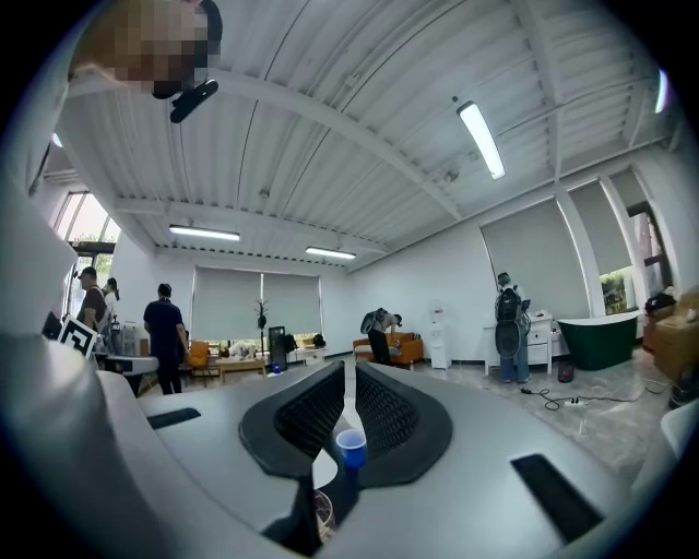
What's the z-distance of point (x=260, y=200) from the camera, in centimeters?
207.0 cm.
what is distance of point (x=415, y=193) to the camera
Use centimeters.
226.7 cm.
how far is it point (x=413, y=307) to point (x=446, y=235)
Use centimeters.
171.2 cm.
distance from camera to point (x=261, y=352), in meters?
3.555 m.
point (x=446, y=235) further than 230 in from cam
No.
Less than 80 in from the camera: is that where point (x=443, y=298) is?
No.
